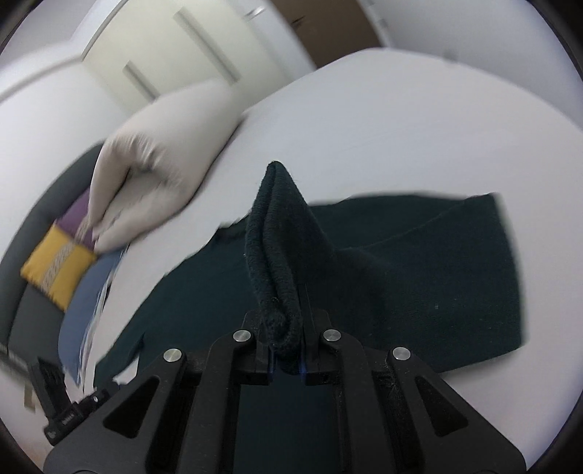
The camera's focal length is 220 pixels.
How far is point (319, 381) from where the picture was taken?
About 69 mm.
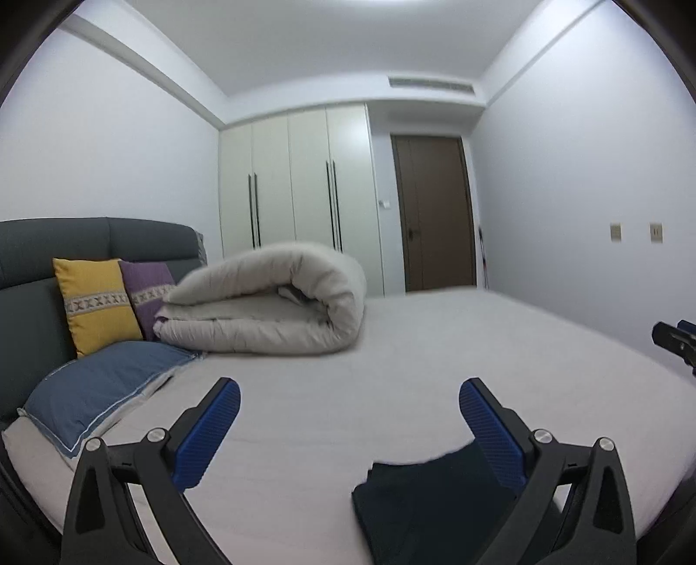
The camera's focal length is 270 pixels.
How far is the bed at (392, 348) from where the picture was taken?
About 876 mm.
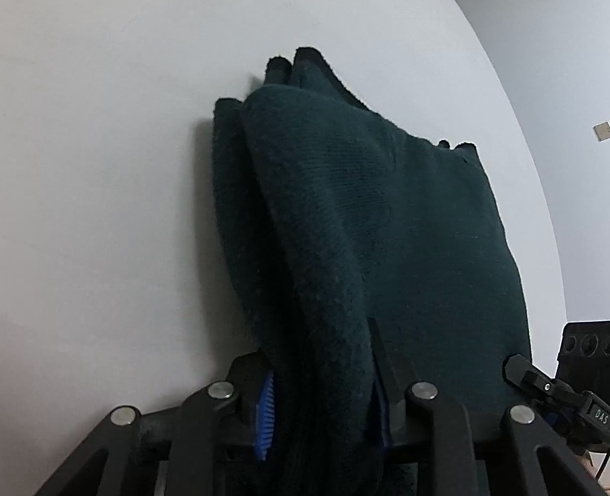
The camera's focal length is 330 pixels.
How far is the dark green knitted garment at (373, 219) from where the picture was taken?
About 132 mm.
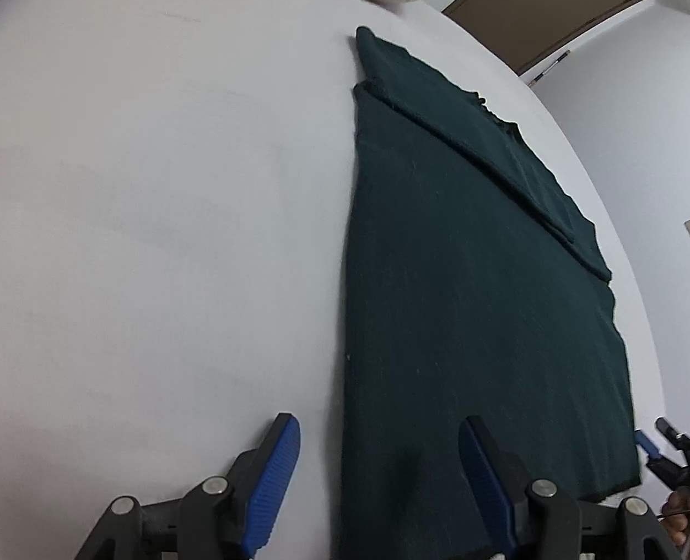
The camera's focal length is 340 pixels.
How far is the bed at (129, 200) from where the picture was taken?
About 118 mm.
